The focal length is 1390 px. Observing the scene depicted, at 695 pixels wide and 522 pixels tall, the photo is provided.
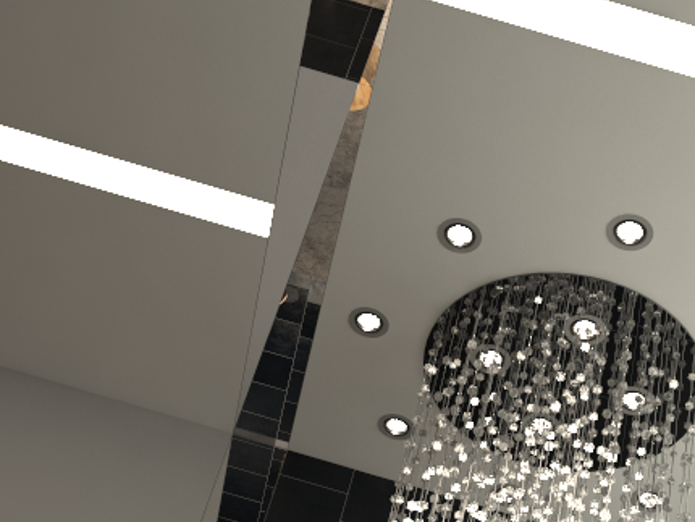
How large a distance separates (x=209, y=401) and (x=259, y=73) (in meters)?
2.06

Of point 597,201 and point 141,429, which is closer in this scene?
point 597,201

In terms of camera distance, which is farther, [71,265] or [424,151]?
[71,265]

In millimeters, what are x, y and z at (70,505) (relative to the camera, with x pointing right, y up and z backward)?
(-1363, -1196, -6757)

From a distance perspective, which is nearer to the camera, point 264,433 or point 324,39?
point 324,39

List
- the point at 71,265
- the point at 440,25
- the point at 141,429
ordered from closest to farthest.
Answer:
the point at 440,25 < the point at 71,265 < the point at 141,429

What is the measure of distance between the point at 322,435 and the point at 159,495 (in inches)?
34.9

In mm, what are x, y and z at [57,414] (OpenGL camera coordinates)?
(-1492, -791, -7139)

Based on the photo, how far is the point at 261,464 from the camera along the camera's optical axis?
23.4ft

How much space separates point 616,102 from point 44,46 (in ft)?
7.55

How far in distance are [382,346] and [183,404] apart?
1.23 metres

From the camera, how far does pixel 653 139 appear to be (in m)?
5.49

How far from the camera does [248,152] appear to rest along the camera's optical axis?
5977mm

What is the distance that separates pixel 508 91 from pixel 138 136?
1.61m

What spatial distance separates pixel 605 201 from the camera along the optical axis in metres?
5.73

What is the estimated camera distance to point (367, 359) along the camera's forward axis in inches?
262

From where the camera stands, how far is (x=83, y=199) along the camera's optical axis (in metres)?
6.37

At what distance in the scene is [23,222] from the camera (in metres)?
6.55

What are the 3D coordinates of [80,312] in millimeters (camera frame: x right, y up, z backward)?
(-1311, -260, -6879)

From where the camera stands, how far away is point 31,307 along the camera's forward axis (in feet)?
22.8

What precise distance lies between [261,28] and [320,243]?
3.52 ft

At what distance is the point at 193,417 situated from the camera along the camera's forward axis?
723cm

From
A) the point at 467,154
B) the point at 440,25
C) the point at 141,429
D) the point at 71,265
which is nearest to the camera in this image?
the point at 440,25
